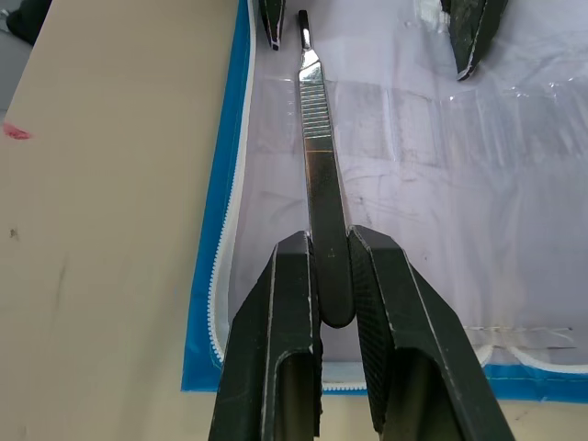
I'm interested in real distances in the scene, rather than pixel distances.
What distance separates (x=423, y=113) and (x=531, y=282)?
2.58 inches

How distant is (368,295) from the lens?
7.2 cm

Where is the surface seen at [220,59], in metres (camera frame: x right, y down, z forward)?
(-0.027, -0.057, 0.128)

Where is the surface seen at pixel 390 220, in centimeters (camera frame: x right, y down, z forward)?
(2.9, 0.1, 10.9)

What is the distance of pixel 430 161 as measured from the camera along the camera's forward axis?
11.9 centimetres

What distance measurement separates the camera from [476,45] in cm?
13.1

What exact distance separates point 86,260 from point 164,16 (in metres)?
0.094

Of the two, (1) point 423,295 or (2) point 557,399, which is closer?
(1) point 423,295

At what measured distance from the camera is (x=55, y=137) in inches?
4.42

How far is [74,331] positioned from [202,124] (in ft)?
0.234

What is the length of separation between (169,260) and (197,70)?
6.8 cm

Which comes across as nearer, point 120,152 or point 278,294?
point 278,294

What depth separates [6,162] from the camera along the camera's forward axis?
4.24 inches

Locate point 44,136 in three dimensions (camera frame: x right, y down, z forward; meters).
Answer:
(-0.079, -0.026, 0.112)

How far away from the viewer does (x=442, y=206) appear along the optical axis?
0.114 m

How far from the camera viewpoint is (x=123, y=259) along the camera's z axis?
102mm

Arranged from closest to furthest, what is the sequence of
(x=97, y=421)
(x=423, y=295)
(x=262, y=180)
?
(x=423, y=295)
(x=97, y=421)
(x=262, y=180)

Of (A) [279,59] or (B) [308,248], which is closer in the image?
(B) [308,248]

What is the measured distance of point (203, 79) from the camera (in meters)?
0.124

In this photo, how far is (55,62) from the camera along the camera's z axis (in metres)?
0.121

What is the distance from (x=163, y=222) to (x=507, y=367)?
0.358 ft

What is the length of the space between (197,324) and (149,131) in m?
0.063

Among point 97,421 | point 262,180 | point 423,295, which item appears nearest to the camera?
point 423,295
